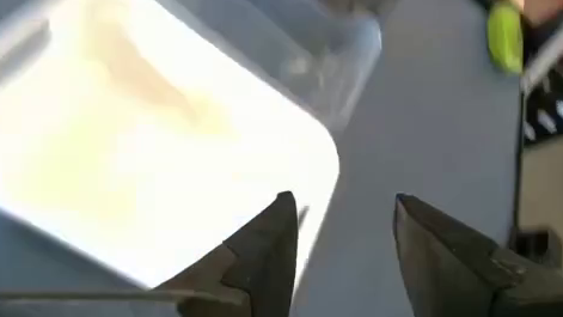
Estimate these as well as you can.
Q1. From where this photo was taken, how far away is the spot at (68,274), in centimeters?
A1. ~24.5 centimeters

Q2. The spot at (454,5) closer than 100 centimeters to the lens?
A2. yes

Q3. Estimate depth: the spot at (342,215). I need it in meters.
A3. ~0.347 meters

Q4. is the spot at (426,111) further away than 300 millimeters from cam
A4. yes

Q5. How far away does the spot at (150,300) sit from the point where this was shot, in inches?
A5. ~1.4 inches

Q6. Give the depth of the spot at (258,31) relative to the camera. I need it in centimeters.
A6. ~37.5 centimeters

